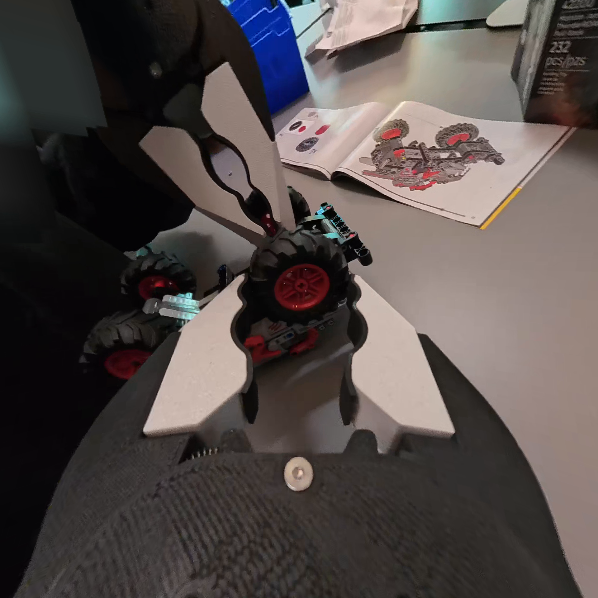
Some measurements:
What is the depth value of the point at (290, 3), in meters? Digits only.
2.301

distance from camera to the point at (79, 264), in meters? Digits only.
0.240

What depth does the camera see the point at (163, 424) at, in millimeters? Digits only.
62

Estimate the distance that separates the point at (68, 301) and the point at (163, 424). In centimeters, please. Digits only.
22.9

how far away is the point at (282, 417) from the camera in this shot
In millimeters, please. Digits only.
207

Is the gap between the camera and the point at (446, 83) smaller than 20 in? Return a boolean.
true

